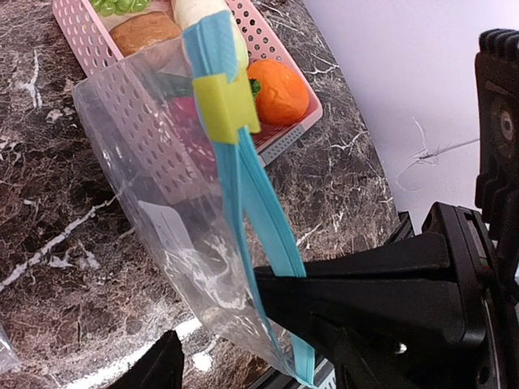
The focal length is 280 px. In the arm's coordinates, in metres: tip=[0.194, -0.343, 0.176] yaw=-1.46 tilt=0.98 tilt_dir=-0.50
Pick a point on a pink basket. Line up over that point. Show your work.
Pink basket: at (96, 52)
Where the gripper would land: (134, 306)
Gap right in the image ≈ -0.081 m
Gap up in the image ≈ 0.198 m
Image right, in the arm's axes = (cos(yaw), sin(yaw)) = (cos(-1.46), sin(-1.46)) = (0.111, -0.994)
Image up, in the arm's axes = (-sin(yaw), cos(yaw)) = (0.994, 0.111)
Move = gap right × image right + gap up × image up = -0.081 × (0.111, -0.994) + 0.198 × (0.994, 0.111) = (0.188, 0.102) m
New position = tip + move = (0.194, -0.343) + (0.188, 0.102) = (0.382, -0.241) m
Length of the move = √(0.188² + 0.102²) = 0.214 m
Already lined up (within 0.02 m)? 0.214 ≥ 0.02, so no
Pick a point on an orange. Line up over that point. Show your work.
Orange: at (284, 99)
Where the gripper would land: (134, 306)
Gap right in the image ≈ 0.101 m
Gap up in the image ≈ 0.200 m
Image right, in the arm's axes = (cos(yaw), sin(yaw)) = (cos(-1.46), sin(-1.46)) = (0.111, -0.994)
Image up, in the arm's axes = (-sin(yaw), cos(yaw)) = (0.994, 0.111)
Move = gap right × image right + gap up × image up = 0.101 × (0.111, -0.994) + 0.200 × (0.994, 0.111) = (0.210, -0.078) m
New position = tip + move = (0.194, -0.343) + (0.210, -0.078) = (0.404, -0.421) m
Length of the move = √(0.210² + (-0.078)²) = 0.224 m
Already lined up (within 0.02 m)? 0.224 ≥ 0.02, so no
